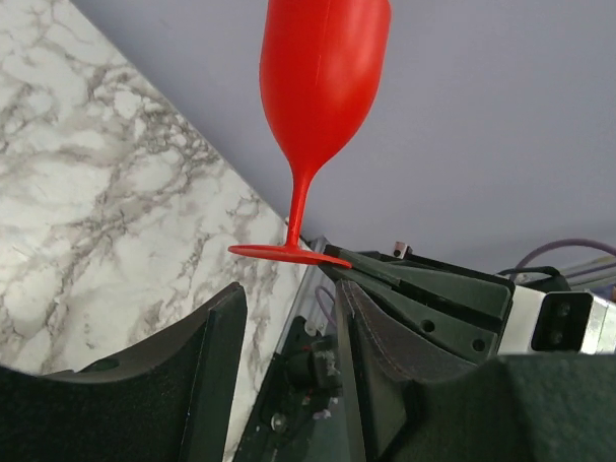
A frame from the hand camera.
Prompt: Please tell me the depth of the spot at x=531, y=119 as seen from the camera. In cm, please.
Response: about 57.9 centimeters

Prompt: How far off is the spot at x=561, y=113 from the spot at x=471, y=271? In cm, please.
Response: about 42.4 centimeters

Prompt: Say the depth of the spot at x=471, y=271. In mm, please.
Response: about 276 millimeters

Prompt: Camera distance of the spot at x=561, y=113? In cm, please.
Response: about 56.1 centimeters

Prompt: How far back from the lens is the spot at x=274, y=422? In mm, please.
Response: about 604 millimeters

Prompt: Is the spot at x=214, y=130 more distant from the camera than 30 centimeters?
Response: yes

